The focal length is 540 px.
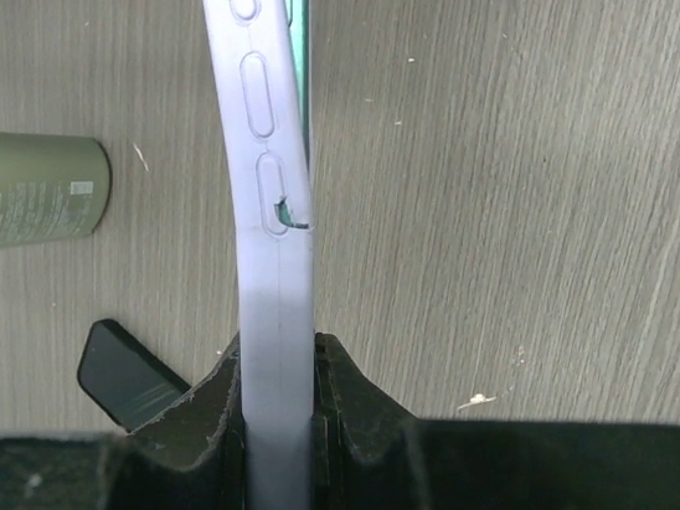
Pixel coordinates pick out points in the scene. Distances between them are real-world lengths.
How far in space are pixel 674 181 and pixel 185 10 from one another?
12.27 inches

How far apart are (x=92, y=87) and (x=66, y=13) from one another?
0.206 ft

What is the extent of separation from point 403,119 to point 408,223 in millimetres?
60

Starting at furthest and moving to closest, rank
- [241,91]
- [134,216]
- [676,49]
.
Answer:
1. [134,216]
2. [676,49]
3. [241,91]

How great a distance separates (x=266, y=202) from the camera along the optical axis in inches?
3.10

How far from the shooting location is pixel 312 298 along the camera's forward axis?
8.2cm

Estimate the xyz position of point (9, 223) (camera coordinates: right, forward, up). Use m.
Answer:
(-0.225, 0.347, 0.021)

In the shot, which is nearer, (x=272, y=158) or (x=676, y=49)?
(x=272, y=158)

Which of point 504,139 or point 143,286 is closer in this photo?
point 504,139

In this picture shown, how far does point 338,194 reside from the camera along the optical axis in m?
0.337

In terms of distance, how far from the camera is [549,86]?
0.921ft

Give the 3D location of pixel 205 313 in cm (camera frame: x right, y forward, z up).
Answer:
(-10.2, 39.5, -4.4)

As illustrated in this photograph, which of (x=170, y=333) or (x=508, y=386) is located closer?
(x=508, y=386)

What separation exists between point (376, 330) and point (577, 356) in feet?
0.372

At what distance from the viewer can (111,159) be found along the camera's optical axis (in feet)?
1.355

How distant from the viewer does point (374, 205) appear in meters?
0.328

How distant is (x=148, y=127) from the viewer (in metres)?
0.392

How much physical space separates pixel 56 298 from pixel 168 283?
13.9cm

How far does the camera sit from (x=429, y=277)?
1.049 feet

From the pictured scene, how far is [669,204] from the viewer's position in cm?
26.7

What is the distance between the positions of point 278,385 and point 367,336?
26.2 centimetres

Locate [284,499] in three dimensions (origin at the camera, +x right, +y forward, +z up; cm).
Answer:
(-0.9, 8.6, -4.0)

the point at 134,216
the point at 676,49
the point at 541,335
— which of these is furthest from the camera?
the point at 134,216
